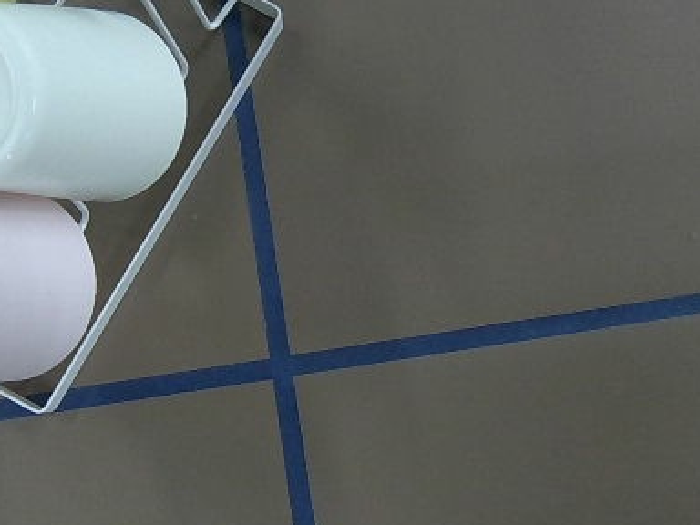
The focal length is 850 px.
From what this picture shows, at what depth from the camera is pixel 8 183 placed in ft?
0.89

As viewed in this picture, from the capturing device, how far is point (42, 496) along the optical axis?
1.273 ft

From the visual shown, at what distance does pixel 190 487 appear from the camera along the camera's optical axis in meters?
0.39

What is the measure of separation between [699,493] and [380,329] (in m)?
0.17

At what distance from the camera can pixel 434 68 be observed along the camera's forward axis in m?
0.43

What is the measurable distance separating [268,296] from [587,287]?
153mm

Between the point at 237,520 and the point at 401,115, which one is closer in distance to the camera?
the point at 237,520

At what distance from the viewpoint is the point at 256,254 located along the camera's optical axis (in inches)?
16.14

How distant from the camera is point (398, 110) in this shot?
16.70 inches

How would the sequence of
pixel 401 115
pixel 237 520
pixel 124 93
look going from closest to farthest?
pixel 124 93 < pixel 237 520 < pixel 401 115

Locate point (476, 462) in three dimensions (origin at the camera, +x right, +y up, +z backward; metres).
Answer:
(0.059, -0.093, -0.398)

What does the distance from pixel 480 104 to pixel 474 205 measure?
5.1cm

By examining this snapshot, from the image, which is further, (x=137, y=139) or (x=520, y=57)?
(x=520, y=57)

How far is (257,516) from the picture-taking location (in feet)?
1.28

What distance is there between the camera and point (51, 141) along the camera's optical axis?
27.0 cm

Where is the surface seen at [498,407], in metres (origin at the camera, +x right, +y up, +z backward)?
(0.070, -0.068, -0.402)

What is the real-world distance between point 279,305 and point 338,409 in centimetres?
5.7

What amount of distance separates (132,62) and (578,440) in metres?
0.26

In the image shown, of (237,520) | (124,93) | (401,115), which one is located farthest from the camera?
(401,115)

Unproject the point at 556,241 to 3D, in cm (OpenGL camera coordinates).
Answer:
(10.0, 1.0, -41.6)

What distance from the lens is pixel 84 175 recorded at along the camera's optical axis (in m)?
0.29

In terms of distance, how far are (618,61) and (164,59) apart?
235mm
